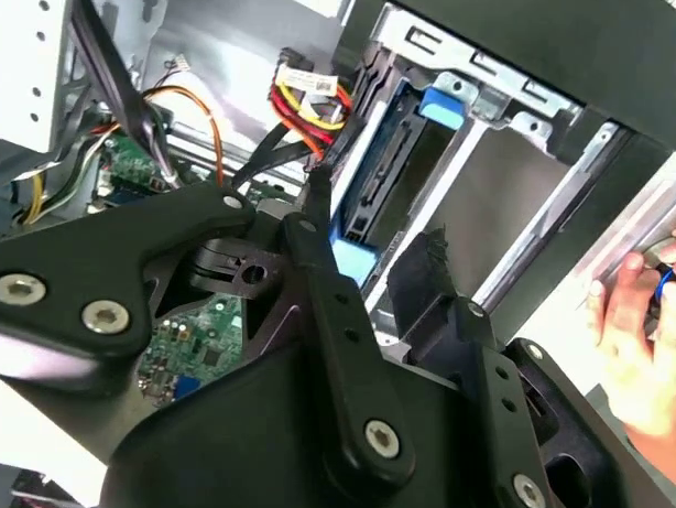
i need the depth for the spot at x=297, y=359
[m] ~0.078 metres.
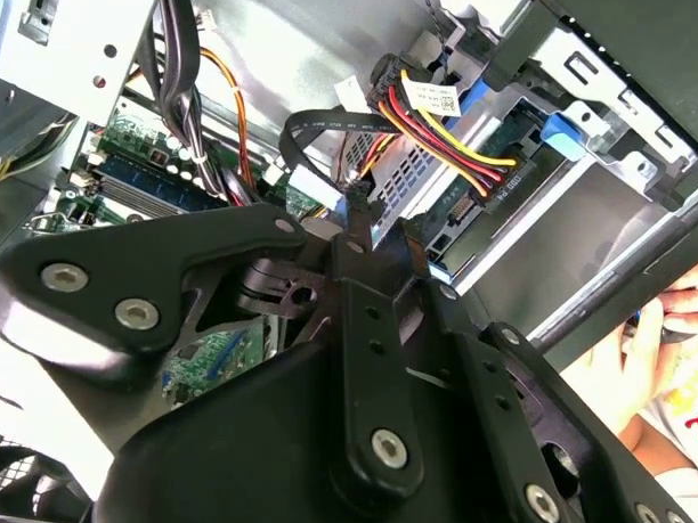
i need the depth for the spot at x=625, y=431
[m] ~0.589 metres.
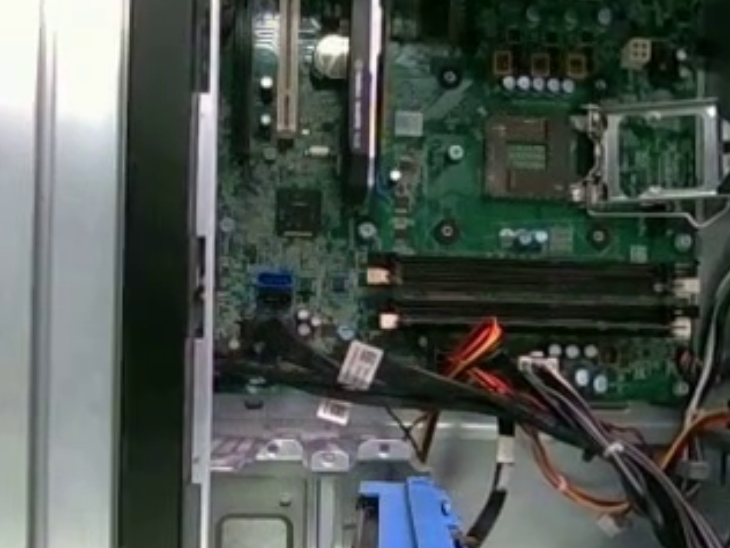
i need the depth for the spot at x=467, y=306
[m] ~0.434 metres.
